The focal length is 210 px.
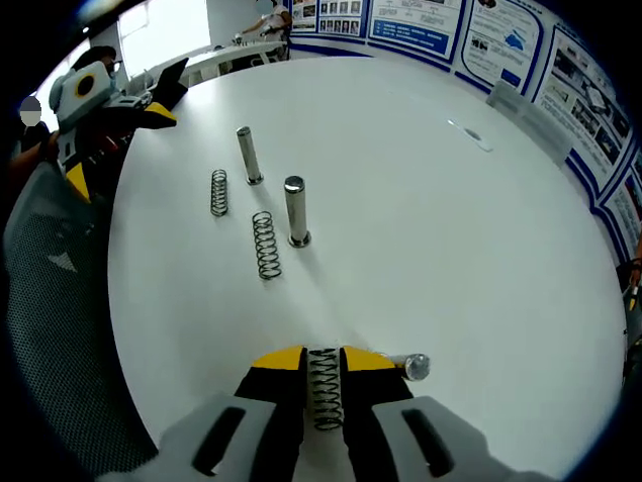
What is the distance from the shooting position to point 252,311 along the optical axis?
130 mm

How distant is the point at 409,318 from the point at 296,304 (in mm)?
77

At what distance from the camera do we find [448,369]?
0.108m

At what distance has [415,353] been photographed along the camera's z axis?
0.116 m

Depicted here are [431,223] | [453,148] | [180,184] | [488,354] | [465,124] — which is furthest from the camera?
[465,124]

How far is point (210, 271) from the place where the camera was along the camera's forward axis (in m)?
0.144

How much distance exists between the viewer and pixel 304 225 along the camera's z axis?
0.143m

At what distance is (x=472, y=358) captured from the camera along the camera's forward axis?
11.0cm

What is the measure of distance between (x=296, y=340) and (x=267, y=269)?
5.3 cm

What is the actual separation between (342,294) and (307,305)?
0.024 meters

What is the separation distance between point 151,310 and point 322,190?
0.181 metres

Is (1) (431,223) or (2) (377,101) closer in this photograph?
(1) (431,223)

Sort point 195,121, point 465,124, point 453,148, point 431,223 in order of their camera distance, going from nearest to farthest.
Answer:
point 431,223 < point 453,148 < point 195,121 < point 465,124

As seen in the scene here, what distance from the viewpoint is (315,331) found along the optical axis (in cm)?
12.5

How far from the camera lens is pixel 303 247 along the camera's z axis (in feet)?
0.514

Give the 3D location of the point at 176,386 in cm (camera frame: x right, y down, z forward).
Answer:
(-10.1, 10.0, 9.6)

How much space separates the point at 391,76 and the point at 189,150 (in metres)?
0.602

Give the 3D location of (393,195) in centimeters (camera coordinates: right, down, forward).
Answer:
(6.8, -4.3, 18.9)

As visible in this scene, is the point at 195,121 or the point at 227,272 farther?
the point at 195,121

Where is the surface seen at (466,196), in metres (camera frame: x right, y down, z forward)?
(0.164, -0.052, 0.197)

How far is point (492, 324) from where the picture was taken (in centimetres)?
12.3

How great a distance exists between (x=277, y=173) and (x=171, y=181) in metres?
0.134

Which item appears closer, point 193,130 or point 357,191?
point 357,191
